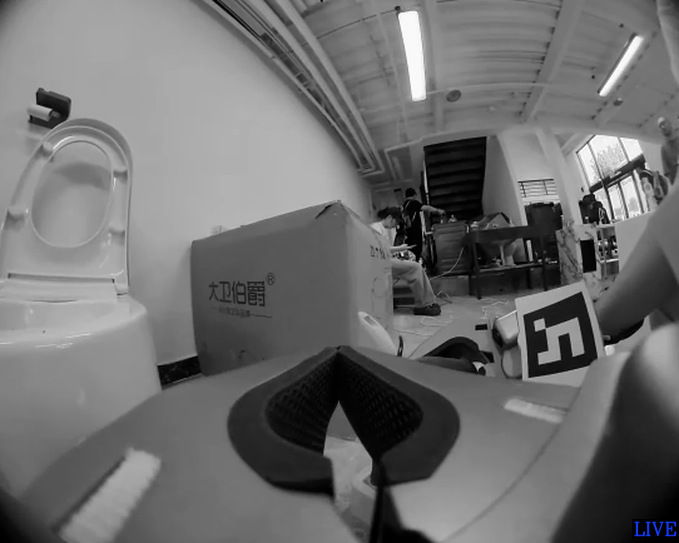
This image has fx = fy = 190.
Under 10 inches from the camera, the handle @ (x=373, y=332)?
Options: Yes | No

Yes

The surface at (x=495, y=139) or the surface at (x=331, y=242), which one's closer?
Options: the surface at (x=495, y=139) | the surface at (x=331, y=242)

the surface at (x=331, y=242)

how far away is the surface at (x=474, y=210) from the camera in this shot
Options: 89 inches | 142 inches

142 inches

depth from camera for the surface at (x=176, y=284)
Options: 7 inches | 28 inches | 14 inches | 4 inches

28 inches

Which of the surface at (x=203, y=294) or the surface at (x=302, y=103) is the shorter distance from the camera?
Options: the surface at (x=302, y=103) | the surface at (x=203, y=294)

the surface at (x=203, y=294)

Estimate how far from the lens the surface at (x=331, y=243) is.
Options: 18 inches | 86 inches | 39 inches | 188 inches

18 inches

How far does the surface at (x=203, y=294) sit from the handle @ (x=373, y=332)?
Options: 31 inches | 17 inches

31 inches

